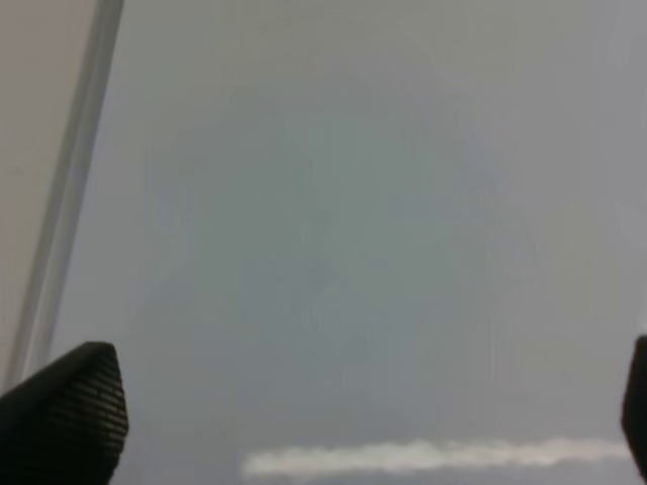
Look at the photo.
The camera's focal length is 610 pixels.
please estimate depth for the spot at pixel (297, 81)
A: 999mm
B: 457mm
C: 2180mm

B

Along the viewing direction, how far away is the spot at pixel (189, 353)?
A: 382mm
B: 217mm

A

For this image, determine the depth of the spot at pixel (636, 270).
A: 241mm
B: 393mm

B

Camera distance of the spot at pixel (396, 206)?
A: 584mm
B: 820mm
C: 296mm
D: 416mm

D

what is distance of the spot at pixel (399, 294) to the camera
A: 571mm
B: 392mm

B

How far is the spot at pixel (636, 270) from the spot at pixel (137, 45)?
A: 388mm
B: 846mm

A

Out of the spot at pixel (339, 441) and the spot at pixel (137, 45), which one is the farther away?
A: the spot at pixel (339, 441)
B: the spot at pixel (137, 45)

B

